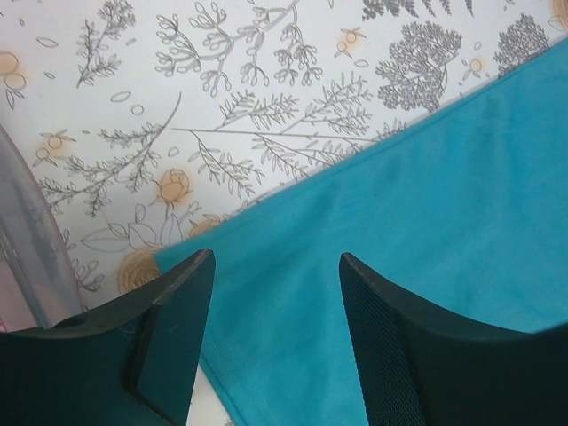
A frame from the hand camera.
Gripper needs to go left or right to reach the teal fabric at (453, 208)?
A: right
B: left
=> A: right
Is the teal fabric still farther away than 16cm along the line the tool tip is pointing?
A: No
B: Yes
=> A: No
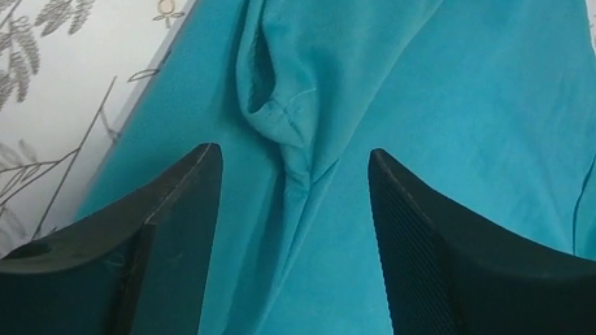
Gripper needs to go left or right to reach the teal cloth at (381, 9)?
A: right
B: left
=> A: right
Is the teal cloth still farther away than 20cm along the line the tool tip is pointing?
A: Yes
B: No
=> B: No
